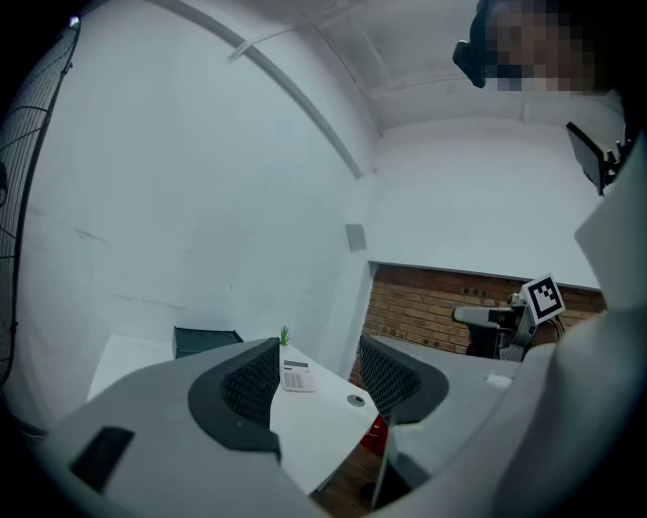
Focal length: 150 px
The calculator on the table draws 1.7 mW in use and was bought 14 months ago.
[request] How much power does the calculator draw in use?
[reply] 1.7 mW
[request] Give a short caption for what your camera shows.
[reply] Fisheye view of a white-walled office workspace
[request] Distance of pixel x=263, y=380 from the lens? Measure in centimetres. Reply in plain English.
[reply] Somewhere near 7.9 centimetres.
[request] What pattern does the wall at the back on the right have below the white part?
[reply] Brown brickwork
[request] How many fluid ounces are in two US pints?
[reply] There are 32 US fluid ounces in two US pints.
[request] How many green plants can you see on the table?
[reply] You can see one small green plant.
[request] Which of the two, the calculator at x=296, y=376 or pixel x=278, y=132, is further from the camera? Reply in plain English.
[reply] Pixel x=278, y=132.
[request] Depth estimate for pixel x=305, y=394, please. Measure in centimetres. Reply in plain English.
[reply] About 43.9 centimetres.
